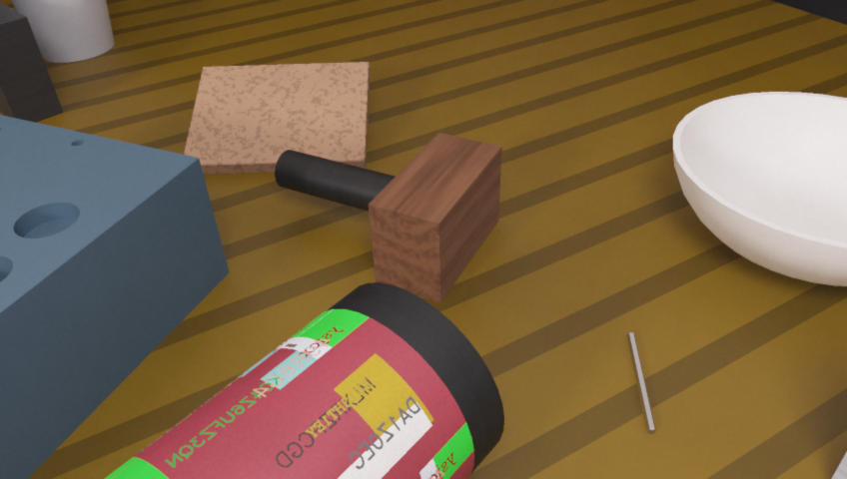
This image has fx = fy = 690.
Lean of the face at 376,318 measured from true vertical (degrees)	87°
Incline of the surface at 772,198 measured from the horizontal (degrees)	3°
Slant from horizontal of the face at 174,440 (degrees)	26°
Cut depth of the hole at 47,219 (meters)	0.007 m
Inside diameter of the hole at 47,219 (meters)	0.022 m
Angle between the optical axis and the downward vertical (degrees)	52°
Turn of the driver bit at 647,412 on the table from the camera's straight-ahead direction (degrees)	6°
